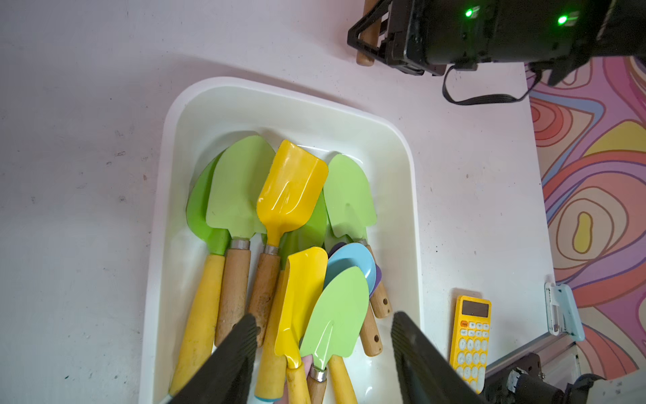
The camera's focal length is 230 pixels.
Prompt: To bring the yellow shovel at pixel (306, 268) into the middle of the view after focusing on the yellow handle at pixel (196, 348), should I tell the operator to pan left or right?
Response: right

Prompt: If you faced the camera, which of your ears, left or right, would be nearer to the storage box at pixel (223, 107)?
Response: right

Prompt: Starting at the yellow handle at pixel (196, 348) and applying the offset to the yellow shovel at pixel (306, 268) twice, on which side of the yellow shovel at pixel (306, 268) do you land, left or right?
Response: right

